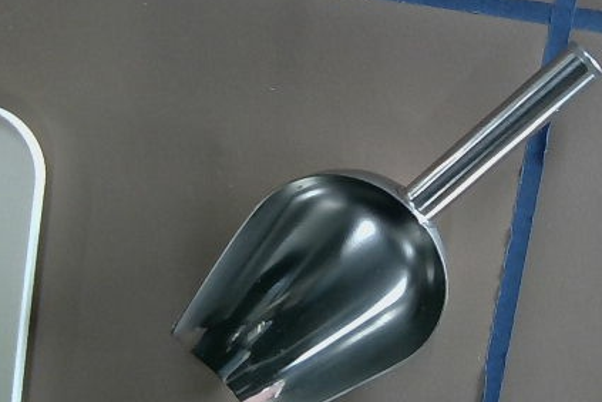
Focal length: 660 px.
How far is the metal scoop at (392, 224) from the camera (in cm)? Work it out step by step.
Physical size ≈ 23.4 cm
Edge pixels: (226, 383), (579, 47)
Apparent size = √((579 − 226)² + (383 − 47)²) = 487 px
Depth = focal length × physical size ÷ apparent size = 660 × 23.4 ÷ 487 = 31.7 cm
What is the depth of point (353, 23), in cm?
32.2
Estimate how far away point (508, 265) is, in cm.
32.8
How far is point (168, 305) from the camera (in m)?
0.346
